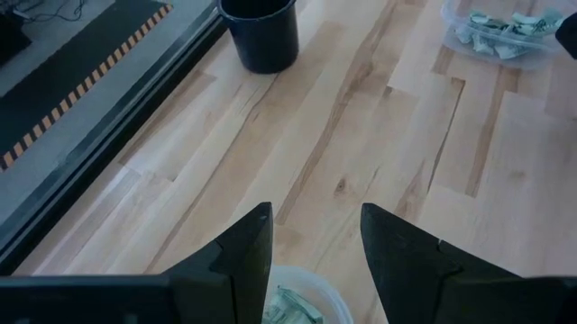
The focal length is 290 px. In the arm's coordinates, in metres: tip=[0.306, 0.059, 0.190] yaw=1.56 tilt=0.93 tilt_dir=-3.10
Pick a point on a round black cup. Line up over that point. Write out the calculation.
Round black cup: at (259, 19)
Where the gripper would land: (318, 286)
Error right in the picture ≈ -0.054 m
Error up in the picture ≈ 0.282 m
Picture right, in the arm's axes = (cos(yaw), sin(yaw)) = (cos(1.56), sin(1.56)) = (0.011, 1.000)
Picture up, in the arm's axes = (-sin(yaw), cos(yaw)) = (-1.000, 0.011)
Move = error right × picture right + error up × picture up = -0.054 × (0.011, 1.000) + 0.282 × (-1.000, 0.011) = (-0.283, -0.051) m
Target = tip + move = (0.306, 0.059) + (-0.283, -0.051) = (0.023, 0.008) m
Distance to move = √((-0.283)² + (-0.051)²) = 0.288 m
Lined up before the move (within 0.02 m)? 0.288 ≥ 0.02, so no
